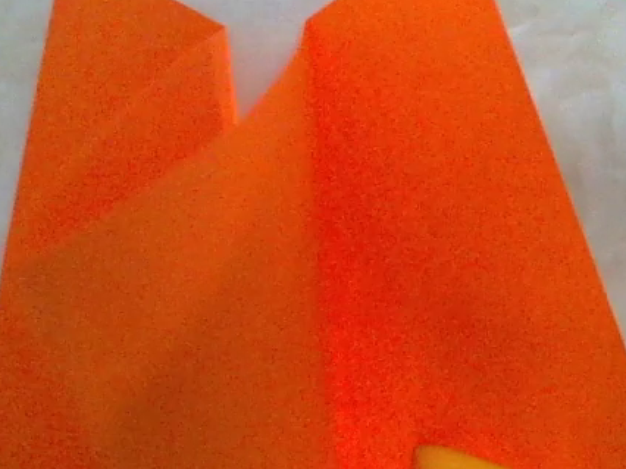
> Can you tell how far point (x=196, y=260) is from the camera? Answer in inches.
3.3 in.
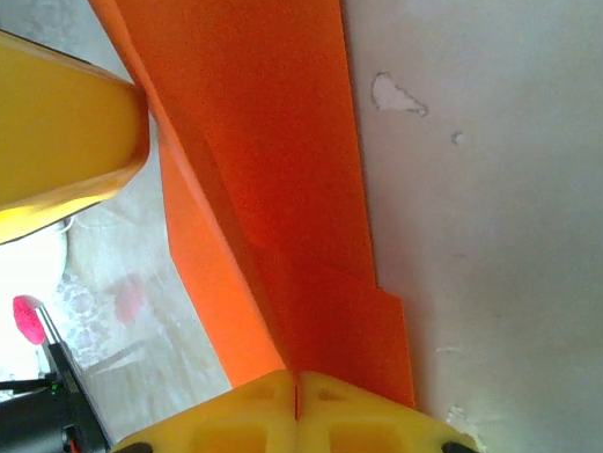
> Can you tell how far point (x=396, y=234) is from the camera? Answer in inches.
3.0 in.
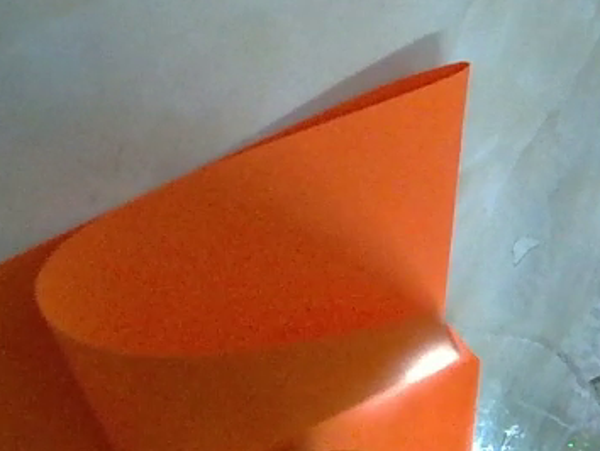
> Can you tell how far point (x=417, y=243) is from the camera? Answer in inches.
3.9 in.
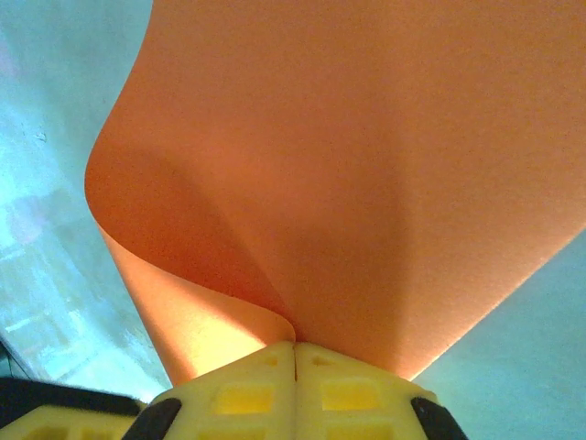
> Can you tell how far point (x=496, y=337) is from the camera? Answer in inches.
2.5 in.
